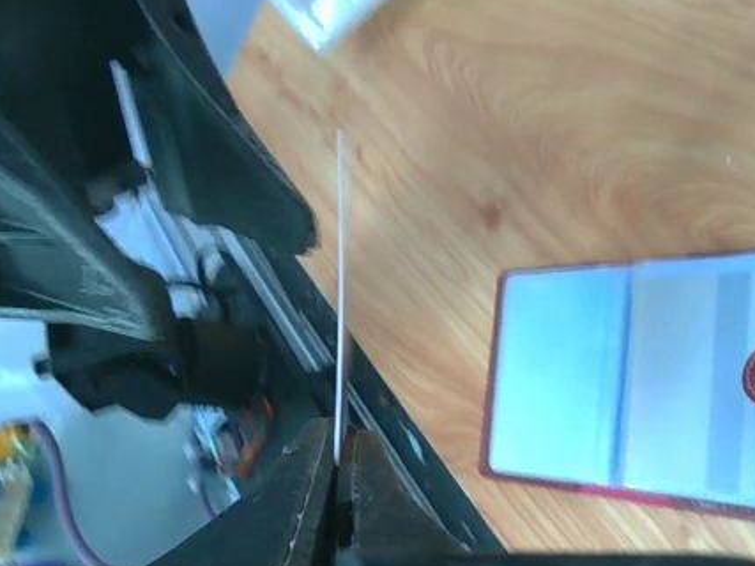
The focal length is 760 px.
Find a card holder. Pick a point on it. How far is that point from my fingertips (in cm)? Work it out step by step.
Where the fingertips would meet: at (341, 438), depth ≈ 14.9 cm
Card holder: at (602, 413), depth ≈ 32.9 cm
Ahead = object depth − fingertip depth = 32.9 − 14.9 = 18.0 cm
Right of the fingertips ≈ 10.5 cm
Down from the fingertips ≈ 1.1 cm
Total distance = √(ahead² + right² + down²) = √(18.0² + 10.5² + 1.1²) = 20.9 cm
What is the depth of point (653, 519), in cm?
31.3
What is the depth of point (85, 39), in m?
0.236
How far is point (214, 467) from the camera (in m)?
0.571
